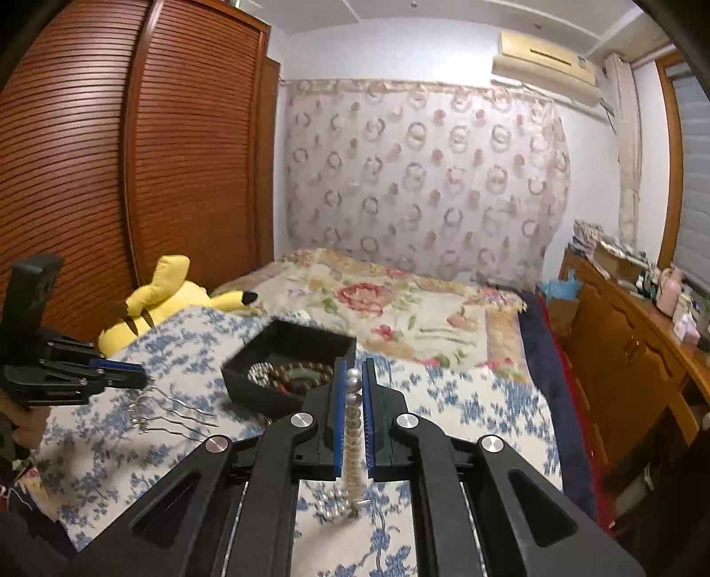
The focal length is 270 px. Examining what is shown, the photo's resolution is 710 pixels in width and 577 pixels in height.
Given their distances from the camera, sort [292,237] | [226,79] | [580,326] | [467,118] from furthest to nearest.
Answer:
[292,237], [467,118], [580,326], [226,79]

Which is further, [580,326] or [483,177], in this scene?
[483,177]

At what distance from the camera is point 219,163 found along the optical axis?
1.01 m

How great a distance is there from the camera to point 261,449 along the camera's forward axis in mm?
64

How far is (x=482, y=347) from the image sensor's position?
2.955ft

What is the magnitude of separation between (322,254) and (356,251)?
0.76 meters

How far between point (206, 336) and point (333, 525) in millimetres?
368

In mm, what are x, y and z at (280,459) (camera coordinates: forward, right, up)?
(62, -19, -42)

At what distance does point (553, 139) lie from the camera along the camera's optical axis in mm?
1337

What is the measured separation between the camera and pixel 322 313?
1053 millimetres

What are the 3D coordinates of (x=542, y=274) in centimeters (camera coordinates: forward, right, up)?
(178.1, 149.6, 20.1)

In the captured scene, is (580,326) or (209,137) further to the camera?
(580,326)

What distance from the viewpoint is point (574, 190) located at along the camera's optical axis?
1440 millimetres

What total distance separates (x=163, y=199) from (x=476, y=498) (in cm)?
113.2

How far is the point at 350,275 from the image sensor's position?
4.662 ft

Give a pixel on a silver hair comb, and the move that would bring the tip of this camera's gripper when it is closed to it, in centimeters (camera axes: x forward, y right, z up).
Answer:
(171, 415), offset (13.8, -23.1, -11.0)

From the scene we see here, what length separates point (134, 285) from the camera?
2.544 feet

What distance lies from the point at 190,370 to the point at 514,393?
0.48 m
